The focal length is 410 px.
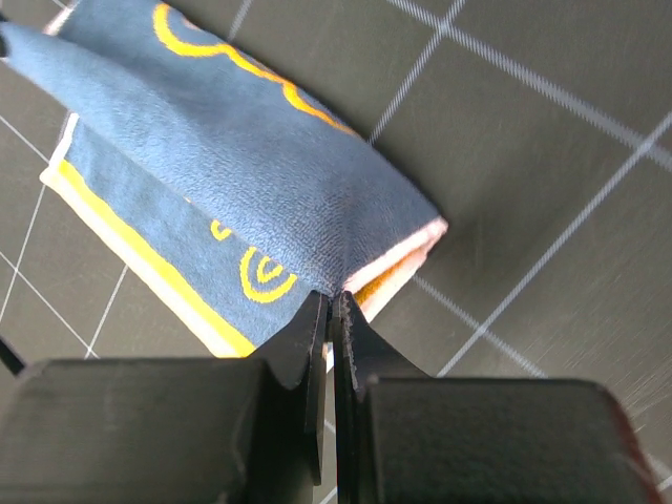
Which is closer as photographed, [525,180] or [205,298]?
[525,180]

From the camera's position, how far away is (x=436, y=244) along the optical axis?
0.213m

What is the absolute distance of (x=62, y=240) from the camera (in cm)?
32.9

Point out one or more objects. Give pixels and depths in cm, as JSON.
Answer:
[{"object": "towel", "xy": [243, 169], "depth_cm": 17.9}]

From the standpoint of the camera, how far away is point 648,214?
0.175 m

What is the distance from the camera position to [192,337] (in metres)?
0.288

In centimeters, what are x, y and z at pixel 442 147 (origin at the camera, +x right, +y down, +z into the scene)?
(5.2, -5.2, 20.5)

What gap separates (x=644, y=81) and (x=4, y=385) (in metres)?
0.529

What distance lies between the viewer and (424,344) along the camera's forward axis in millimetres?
223

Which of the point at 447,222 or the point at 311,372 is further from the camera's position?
the point at 447,222

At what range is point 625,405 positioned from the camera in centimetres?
18.9

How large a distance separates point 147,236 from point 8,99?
18.6cm

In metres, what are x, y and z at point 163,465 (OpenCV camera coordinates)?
(-0.013, 0.015, 0.029)

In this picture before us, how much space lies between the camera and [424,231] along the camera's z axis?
193 mm

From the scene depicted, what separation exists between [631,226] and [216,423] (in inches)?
8.00

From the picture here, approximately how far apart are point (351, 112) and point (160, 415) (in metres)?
0.210

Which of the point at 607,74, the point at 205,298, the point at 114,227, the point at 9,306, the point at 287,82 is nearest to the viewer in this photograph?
the point at 607,74

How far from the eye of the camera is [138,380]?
0.033 meters
